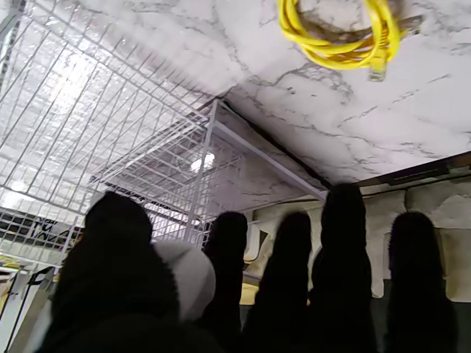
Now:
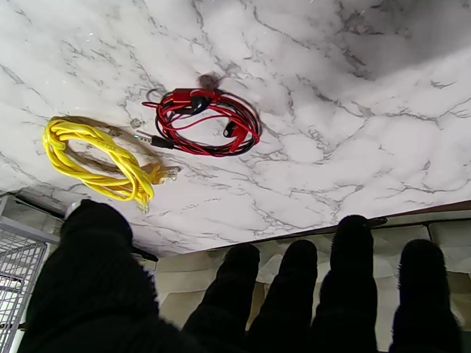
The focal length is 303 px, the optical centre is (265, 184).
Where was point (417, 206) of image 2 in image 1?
out of view
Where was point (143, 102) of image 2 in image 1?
out of view
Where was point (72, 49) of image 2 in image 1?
out of view
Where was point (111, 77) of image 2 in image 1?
out of view
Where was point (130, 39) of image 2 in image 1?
out of view
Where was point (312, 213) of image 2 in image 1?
out of view
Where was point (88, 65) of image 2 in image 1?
out of view
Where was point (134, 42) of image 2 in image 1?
out of view
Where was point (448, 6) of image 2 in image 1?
out of view
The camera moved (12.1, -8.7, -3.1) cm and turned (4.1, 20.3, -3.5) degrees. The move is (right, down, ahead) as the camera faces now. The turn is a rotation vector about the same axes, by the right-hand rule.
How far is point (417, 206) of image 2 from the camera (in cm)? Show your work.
In image 1: out of view, so can't triangulate
Depth by eye ≈ 38.5 cm
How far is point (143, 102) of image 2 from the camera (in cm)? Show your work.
In image 1: out of view, so can't triangulate
Depth by eye ≈ 21.9 cm
